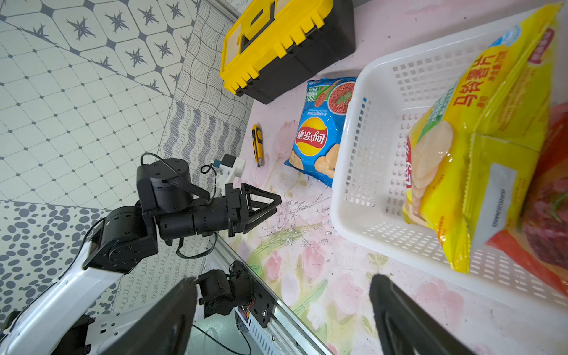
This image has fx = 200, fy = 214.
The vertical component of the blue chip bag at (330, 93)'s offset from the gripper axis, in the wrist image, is 43 millimetres up.
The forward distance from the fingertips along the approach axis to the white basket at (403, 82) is 289 millimetres.
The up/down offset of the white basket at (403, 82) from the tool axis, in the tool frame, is 68 millimetres up.
